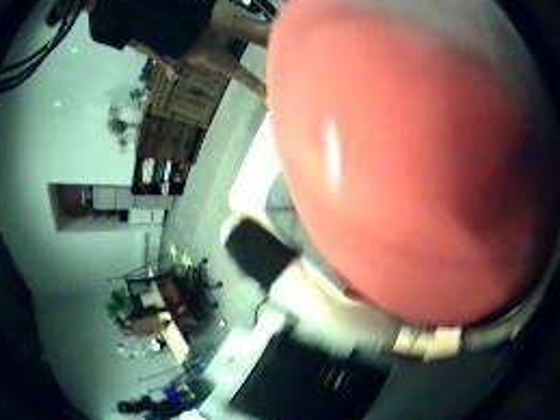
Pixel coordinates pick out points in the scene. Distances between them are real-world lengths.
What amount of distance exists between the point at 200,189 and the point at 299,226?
2.128 m

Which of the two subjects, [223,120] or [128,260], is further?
[128,260]

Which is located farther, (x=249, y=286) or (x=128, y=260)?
(x=128, y=260)

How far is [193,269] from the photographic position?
219.9 cm

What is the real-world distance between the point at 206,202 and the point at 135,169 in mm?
1086

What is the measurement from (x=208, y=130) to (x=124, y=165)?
1.295 meters

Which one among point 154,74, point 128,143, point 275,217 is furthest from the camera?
point 128,143

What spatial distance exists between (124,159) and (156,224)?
1546 millimetres

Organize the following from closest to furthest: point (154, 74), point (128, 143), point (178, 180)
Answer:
point (154, 74), point (128, 143), point (178, 180)

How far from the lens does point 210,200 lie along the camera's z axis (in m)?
1.919

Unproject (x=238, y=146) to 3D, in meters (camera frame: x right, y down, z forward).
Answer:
(-0.425, -0.664, 1.585)

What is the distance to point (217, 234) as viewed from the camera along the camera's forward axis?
1880 millimetres

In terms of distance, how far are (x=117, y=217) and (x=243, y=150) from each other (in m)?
2.613

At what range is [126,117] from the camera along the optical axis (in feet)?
3.973

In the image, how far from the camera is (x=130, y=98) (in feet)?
3.666

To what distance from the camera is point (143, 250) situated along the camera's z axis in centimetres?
271.9

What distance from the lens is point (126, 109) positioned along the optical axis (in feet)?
3.780

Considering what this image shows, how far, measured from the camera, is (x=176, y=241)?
8.502 feet

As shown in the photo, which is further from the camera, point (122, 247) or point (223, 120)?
point (122, 247)

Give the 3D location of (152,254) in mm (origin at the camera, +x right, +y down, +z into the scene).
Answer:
(-2764, 1073, 2935)

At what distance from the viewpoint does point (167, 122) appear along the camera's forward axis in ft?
4.923

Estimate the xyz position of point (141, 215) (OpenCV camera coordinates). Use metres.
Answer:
(-2.488, 0.175, 2.354)

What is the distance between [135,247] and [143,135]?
7.962 feet
